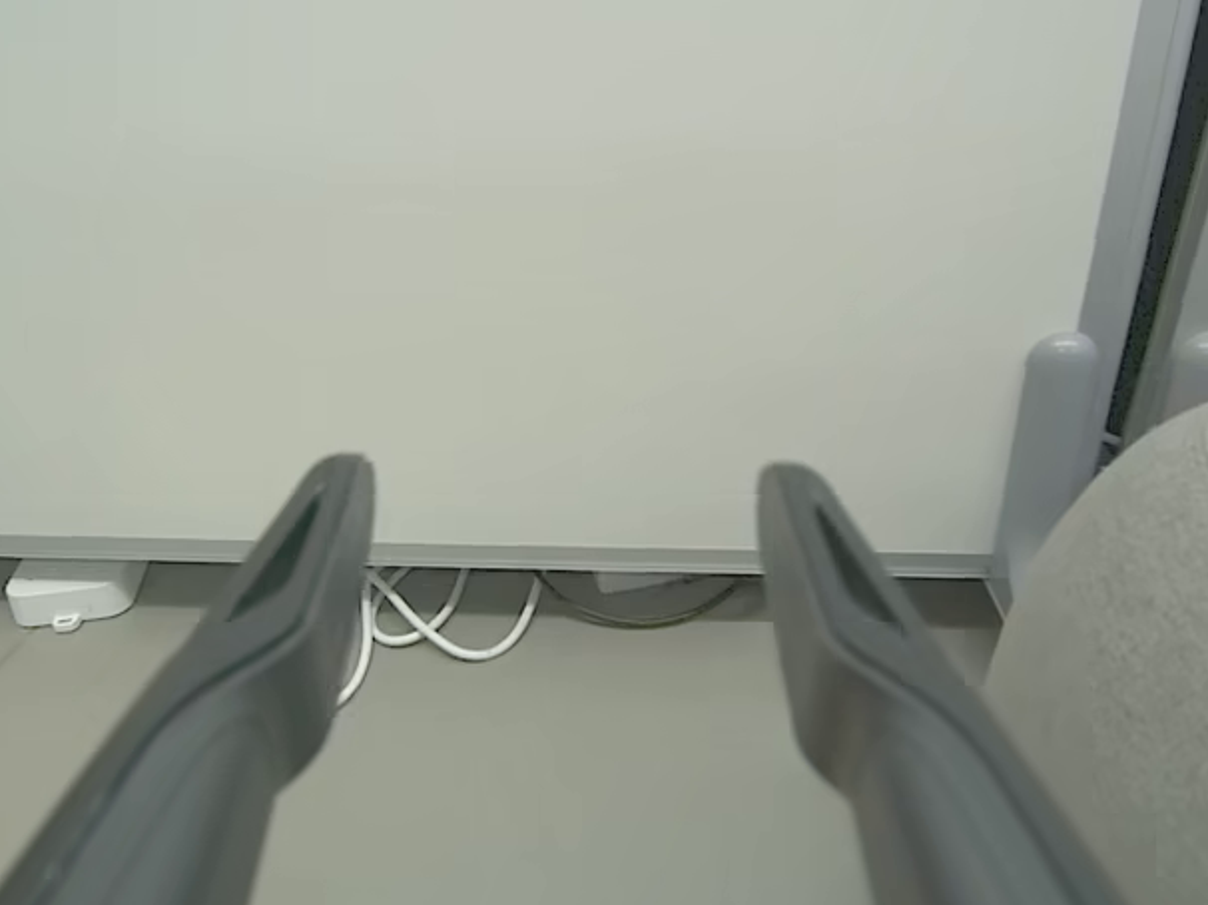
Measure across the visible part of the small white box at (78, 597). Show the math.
Physical span ≈ 9.7 cm
Opposite edges: (6, 597), (134, 597)
Span in the image = 134 - 6 = 128 px
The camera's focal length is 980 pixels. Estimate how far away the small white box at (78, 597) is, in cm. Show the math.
Depth = focal length × physical span / span in the image = 980 × 9.7 / 128 = 74.3 cm
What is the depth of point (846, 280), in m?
0.57
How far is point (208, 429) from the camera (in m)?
0.67
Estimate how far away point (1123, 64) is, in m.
0.49
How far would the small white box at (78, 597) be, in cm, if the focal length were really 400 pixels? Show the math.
Depth = focal length × physical span / span in the image = 400 × 9.7 / 128 = 30.3 cm
